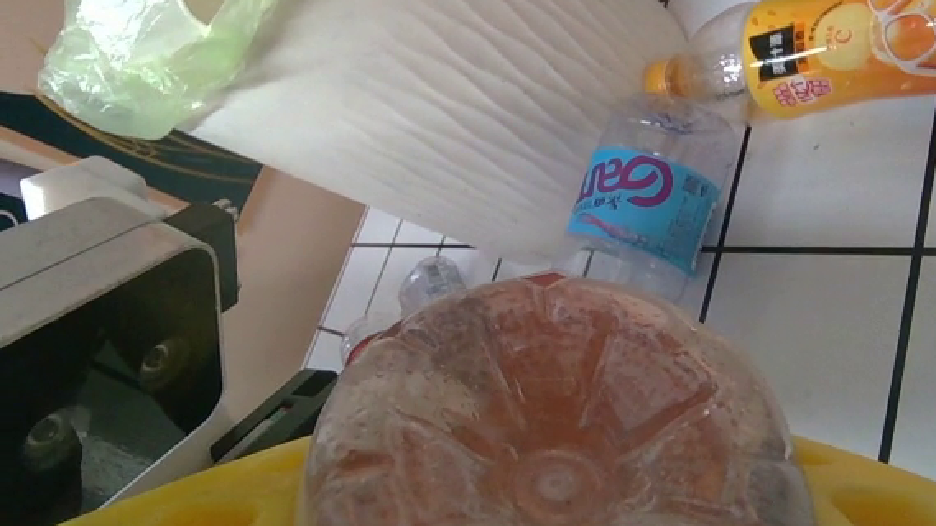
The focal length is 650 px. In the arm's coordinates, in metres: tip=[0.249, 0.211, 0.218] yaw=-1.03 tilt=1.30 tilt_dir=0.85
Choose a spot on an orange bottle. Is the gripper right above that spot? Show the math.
Orange bottle: at (890, 9)
Where the gripper would land: (540, 465)
Error right in the picture ~ 0.062 m
Error up in the picture ~ 0.198 m
Picture right, in the arm's axes = (cos(yaw), sin(yaw)) = (cos(-1.03), sin(-1.03)) = (0.515, -0.857)
Picture up, in the arm's axes = (-sin(yaw), cos(yaw)) = (0.857, 0.515)
Move = error right * picture right + error up * picture up = 0.062 * (0.515, -0.857) + 0.198 * (0.857, 0.515) = (0.202, 0.049) m
New position = tip + move = (0.249, 0.211) + (0.202, 0.049) = (0.451, 0.260) m
Length of the move = sqrt(0.202**2 + 0.049**2) = 0.208 m
Lined up (within 0.02 m)? 0.208 >= 0.02, so no
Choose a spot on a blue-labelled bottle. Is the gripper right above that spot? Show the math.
Blue-labelled bottle: at (645, 194)
Where the gripper would land: (540, 465)
Error right in the picture ~ -0.064 m (measured parallel to the ground, though from here the point appears right of the landing spot)
Error up in the picture ~ 0.182 m
Picture right, in the arm's axes = (cos(yaw), sin(yaw)) = (cos(-1.03), sin(-1.03)) = (0.515, -0.857)
Picture up, in the arm's axes = (-sin(yaw), cos(yaw)) = (0.857, 0.515)
Move = error right * picture right + error up * picture up = -0.064 * (0.515, -0.857) + 0.182 * (0.857, 0.515) = (0.123, 0.149) m
New position = tip + move = (0.249, 0.211) + (0.123, 0.149) = (0.372, 0.360) m
Length of the move = sqrt(0.123**2 + 0.149**2) = 0.193 m
Lined up (within 0.02 m)? 0.193 >= 0.02, so no
